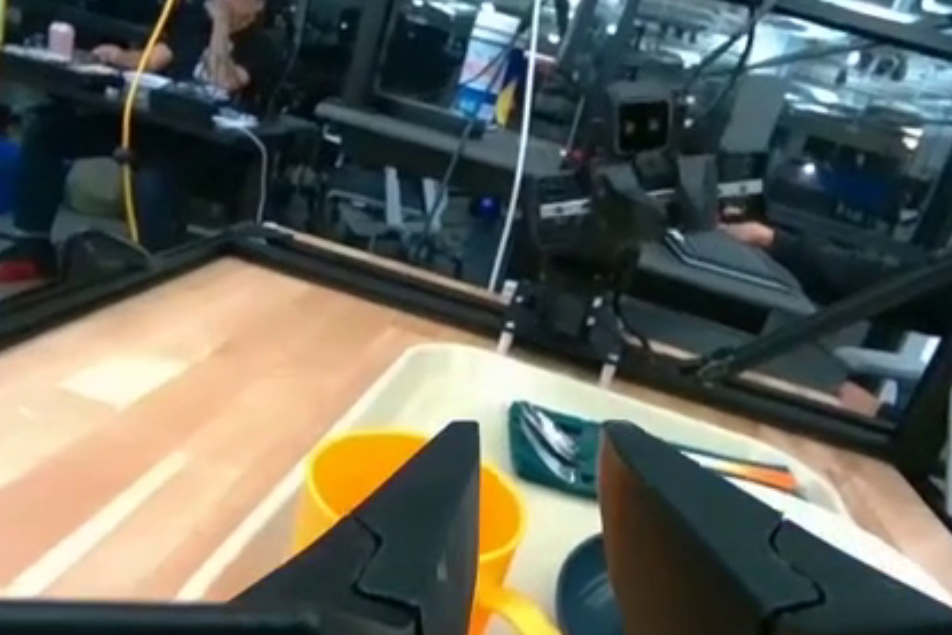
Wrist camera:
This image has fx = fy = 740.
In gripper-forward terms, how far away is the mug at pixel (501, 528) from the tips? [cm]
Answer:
15.0 cm in the pointing direction.
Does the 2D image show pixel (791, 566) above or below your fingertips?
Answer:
Pixel (791, 566) appears below the fingertips in the 2D image.
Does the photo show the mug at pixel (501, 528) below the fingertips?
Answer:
Yes.
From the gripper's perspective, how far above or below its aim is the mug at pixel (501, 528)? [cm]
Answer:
Around 11.9 cm down, I think.
